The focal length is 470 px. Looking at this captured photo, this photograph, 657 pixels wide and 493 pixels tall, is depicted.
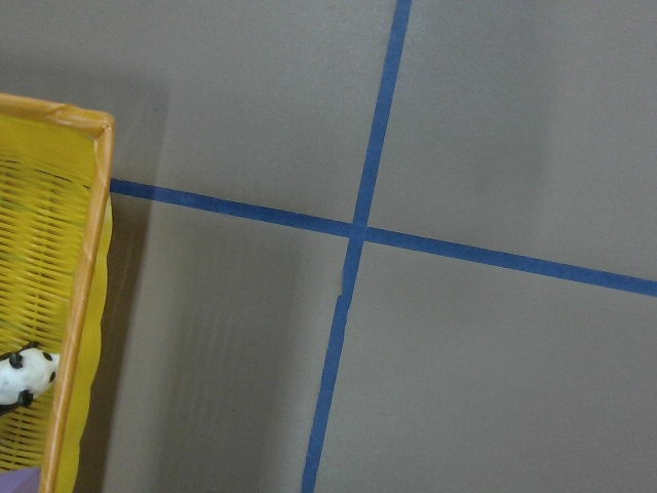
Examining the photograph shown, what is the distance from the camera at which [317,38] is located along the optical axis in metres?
0.323

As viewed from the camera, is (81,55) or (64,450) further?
(81,55)

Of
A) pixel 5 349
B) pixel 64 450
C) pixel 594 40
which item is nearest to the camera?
pixel 64 450

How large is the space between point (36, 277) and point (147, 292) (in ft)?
0.250

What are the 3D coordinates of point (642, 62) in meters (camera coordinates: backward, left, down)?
(-0.311, -0.206, -0.120)

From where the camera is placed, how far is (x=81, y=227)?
1.062 ft

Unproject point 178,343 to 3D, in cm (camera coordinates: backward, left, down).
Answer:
(-33.4, 10.7, 6.9)

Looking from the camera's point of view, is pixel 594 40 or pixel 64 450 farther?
pixel 594 40

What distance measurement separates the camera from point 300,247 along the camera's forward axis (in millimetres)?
328

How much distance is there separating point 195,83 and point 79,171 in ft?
0.317

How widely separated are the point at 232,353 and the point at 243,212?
0.326ft

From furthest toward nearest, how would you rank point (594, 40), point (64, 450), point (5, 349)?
point (5, 349) → point (594, 40) → point (64, 450)

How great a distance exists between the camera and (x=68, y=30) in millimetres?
333

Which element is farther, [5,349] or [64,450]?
[5,349]

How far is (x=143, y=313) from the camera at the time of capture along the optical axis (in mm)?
334

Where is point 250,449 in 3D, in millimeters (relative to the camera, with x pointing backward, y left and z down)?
(-334, 55, 144)

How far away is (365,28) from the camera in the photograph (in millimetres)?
321

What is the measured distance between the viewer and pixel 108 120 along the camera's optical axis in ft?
0.850

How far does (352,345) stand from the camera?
328 mm

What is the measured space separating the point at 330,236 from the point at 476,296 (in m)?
0.108

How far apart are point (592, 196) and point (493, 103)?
0.091m

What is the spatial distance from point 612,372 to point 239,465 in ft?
0.866

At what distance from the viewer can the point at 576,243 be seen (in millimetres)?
317
